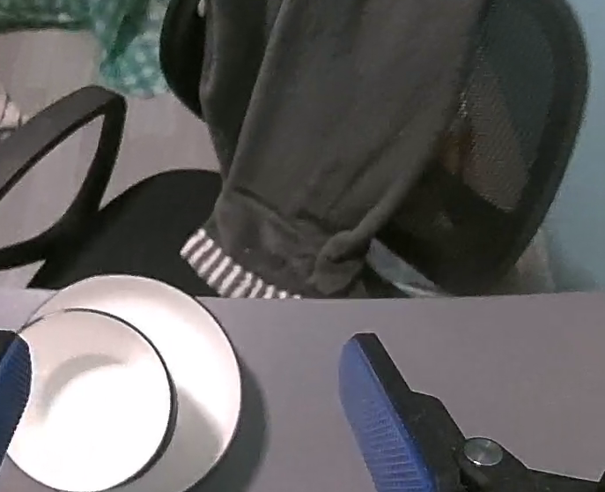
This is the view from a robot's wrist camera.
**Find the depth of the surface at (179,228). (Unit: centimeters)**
around 67cm

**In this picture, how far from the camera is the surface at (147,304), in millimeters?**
around 383mm

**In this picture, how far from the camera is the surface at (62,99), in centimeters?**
around 57cm

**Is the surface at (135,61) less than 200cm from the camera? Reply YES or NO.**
YES

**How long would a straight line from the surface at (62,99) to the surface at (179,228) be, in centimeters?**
around 22cm

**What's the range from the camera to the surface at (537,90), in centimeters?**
around 40cm

